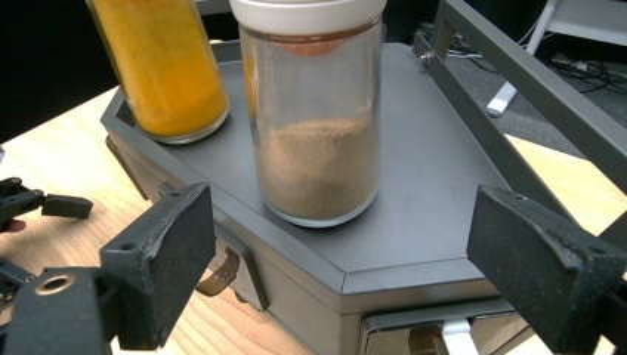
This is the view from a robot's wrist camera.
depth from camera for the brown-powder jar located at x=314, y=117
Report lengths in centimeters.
Approximately 11.9 centimetres.
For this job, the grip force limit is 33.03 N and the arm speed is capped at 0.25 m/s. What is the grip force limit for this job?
33.03 N
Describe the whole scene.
Two glass containers of powder, one orange and one brown, stand on a dark gray rack or tray on a light wooden surface. Black gripper fingers reach in from both sides of the view. Cables and a gray floor can be seen in the background.
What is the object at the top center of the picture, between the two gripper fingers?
A glass jar of brown powder
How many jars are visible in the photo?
Two
